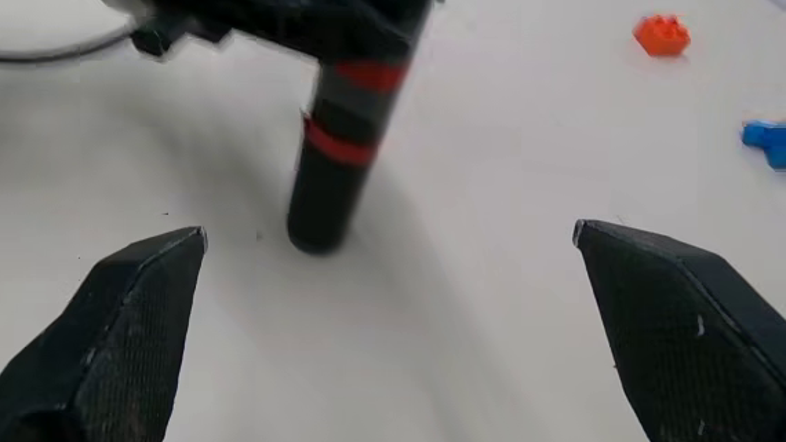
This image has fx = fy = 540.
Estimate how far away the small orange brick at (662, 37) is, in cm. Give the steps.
Actual size: about 3.5 cm
Endpoints: (662, 15), (662, 55)
Size in the image = 55 - 15 = 40 px
Depth = focal length * actual size / size in the image = 540 * 3.5 / 40 = 47.2 cm
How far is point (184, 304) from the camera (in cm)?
9.2
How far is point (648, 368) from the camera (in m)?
0.079
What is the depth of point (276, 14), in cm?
17.0
